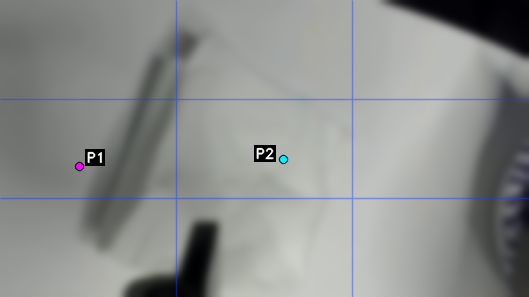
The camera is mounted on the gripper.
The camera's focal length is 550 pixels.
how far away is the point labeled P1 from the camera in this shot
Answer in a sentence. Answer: From the lens, the point labeled P1 is about 22.7 centimeters away.
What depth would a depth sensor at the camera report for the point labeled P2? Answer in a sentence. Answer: The camera's distance to the point labeled P2 comes out to 27.4 centimeters.
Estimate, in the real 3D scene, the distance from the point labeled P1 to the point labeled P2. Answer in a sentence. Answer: The vector from the point labeled P1 to the point labeled P2 has a length of 9.8 centimeters.
